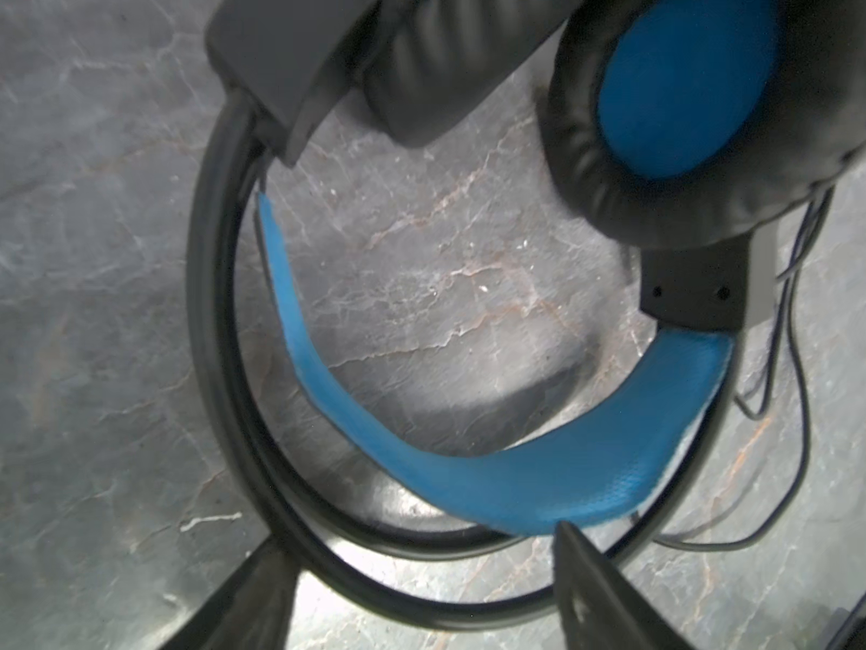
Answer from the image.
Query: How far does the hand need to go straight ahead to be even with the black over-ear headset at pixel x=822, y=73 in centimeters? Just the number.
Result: 3
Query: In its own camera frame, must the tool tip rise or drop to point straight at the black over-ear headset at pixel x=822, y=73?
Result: up
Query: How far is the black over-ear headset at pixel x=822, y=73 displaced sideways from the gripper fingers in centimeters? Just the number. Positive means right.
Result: 9
